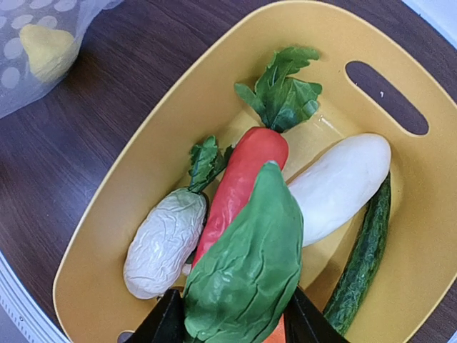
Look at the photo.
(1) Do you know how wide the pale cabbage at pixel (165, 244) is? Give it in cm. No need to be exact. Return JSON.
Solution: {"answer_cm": 5}
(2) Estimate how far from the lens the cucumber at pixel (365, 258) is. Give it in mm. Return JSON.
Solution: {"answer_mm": 173}
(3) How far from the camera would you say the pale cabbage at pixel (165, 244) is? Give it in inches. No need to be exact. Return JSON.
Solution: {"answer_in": 7}
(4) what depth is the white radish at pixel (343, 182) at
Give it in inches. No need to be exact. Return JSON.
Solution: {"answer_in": 7}
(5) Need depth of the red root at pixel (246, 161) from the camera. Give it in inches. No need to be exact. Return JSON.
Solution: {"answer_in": 8}
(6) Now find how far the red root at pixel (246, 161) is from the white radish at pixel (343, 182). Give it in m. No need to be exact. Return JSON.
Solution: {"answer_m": 0.08}
